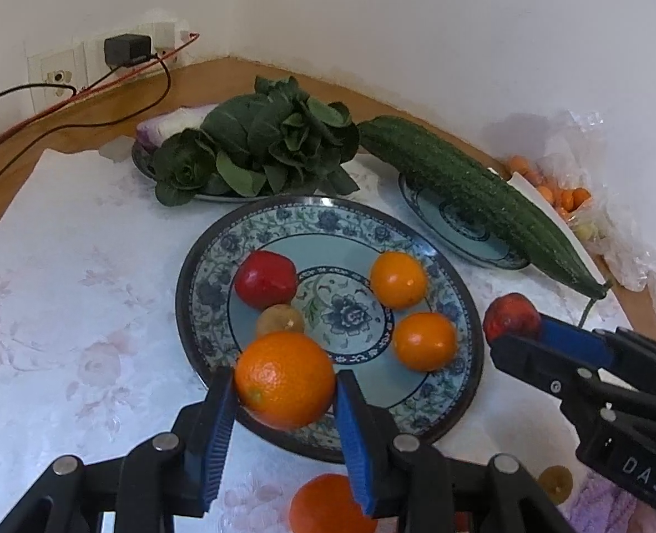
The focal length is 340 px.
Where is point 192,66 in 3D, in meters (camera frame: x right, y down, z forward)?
(-0.233, -0.376, 0.513)

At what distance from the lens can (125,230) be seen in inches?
7.83

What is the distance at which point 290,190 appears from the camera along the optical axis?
241 mm

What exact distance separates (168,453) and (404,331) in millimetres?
130

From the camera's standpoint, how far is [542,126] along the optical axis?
43.3cm

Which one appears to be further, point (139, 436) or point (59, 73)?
point (59, 73)

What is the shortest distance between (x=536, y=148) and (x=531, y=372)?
48.3cm

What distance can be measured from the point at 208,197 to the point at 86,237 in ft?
0.30

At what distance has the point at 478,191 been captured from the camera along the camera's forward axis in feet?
0.87

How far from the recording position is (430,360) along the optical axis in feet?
0.54

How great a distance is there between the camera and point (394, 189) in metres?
0.32

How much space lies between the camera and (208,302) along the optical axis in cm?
16.7

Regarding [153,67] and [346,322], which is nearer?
[346,322]

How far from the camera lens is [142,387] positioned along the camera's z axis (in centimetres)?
13.5

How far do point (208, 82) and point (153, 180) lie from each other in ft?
1.09

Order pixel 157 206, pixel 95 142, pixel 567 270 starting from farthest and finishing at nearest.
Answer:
pixel 95 142 > pixel 567 270 > pixel 157 206

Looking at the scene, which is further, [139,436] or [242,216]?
[242,216]

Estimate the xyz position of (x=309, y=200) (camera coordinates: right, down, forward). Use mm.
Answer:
(-12, -47, 236)

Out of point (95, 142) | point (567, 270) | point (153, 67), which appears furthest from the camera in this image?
point (153, 67)

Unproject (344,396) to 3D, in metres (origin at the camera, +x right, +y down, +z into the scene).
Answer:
(0.006, 0.040, 0.100)

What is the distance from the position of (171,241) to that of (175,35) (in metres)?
0.40

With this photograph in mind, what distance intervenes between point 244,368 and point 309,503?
0.06m

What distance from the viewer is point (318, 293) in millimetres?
198
